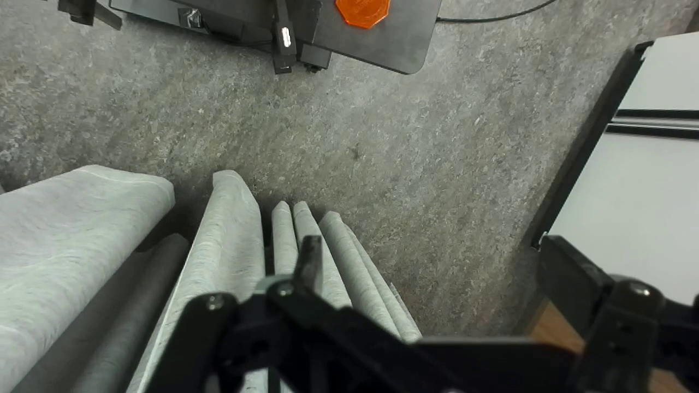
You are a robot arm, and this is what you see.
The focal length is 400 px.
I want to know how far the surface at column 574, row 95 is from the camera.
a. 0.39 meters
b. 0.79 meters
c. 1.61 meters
c. 1.61 meters
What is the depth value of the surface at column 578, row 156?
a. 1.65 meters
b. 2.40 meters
a. 1.65 meters
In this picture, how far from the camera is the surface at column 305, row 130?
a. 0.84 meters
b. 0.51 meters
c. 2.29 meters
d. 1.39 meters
d. 1.39 meters
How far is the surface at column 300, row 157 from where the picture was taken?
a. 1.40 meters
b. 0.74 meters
a. 1.40 meters
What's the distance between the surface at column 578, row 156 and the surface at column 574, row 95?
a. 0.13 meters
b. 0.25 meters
b. 0.25 meters
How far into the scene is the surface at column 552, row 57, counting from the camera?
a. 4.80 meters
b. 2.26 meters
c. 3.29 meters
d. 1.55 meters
d. 1.55 meters
